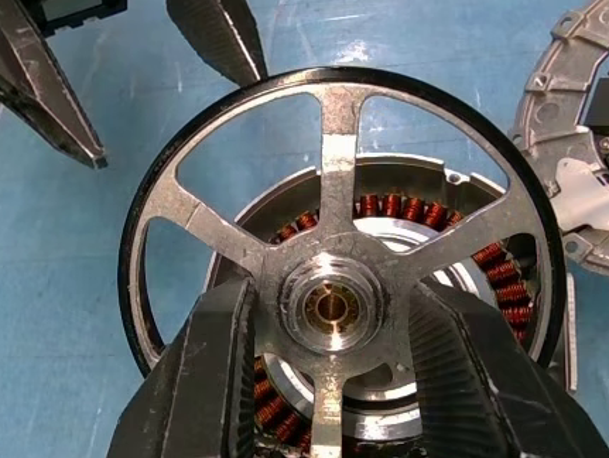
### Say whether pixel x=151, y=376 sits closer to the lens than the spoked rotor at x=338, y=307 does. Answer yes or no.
yes

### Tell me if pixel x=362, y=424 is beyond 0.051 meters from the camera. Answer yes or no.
yes

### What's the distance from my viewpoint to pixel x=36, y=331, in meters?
0.198 meters

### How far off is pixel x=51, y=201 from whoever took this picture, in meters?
0.230 meters

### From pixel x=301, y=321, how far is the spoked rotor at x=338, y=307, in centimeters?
0.7 centimeters

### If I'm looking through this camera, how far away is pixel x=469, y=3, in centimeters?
26.0 centimeters

